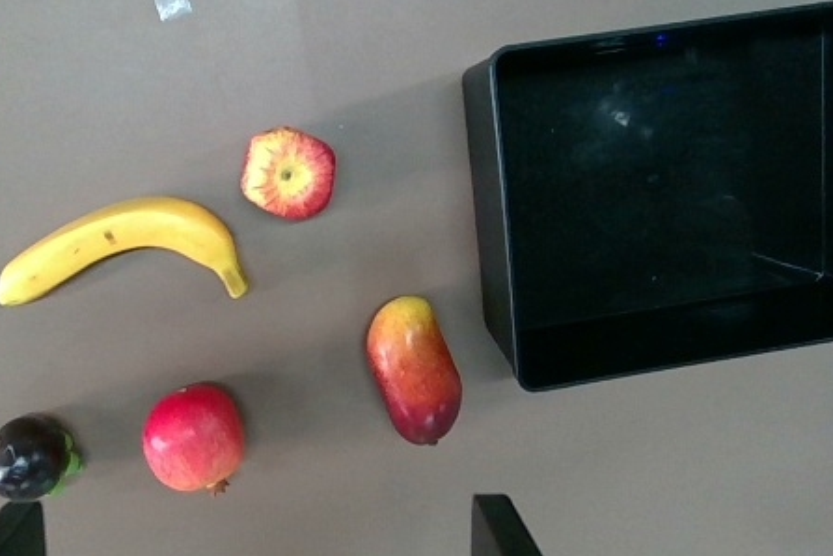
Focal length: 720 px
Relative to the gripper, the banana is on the left.
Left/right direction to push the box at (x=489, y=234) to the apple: left.
